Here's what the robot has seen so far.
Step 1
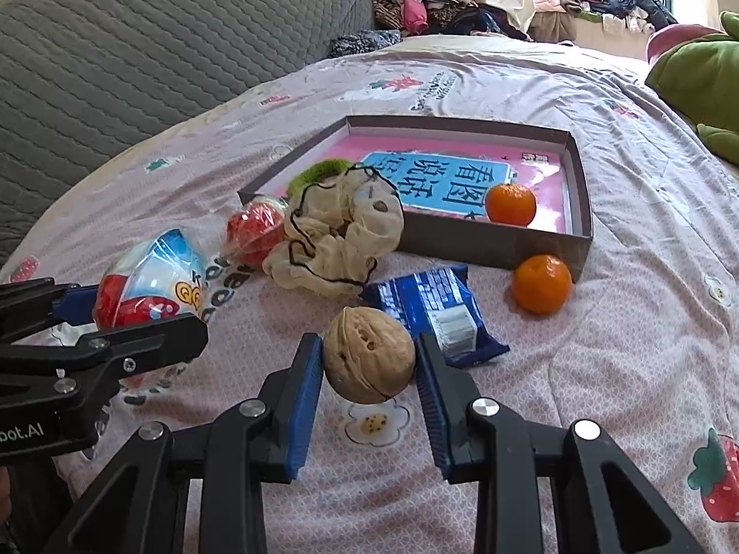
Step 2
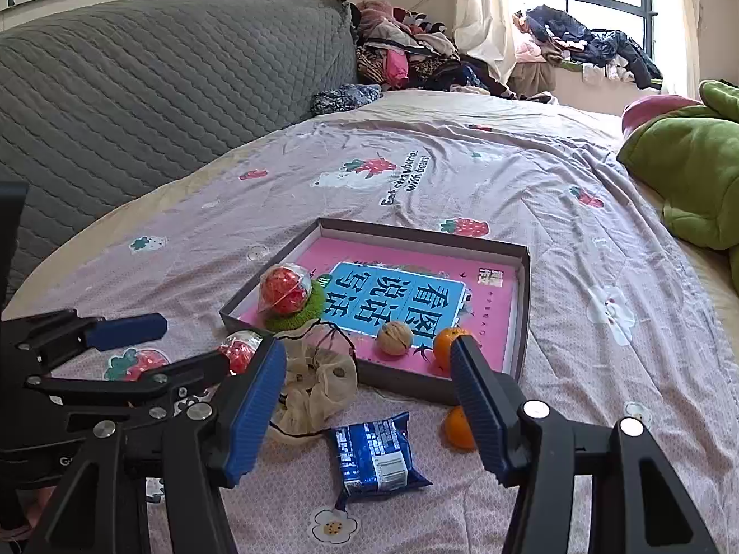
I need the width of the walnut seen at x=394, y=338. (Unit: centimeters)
around 3.2 cm
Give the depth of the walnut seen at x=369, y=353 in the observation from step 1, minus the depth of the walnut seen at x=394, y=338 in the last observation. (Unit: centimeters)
-19.8 cm
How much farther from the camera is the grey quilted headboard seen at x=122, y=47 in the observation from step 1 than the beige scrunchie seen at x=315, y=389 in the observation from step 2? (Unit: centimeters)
32.3 cm
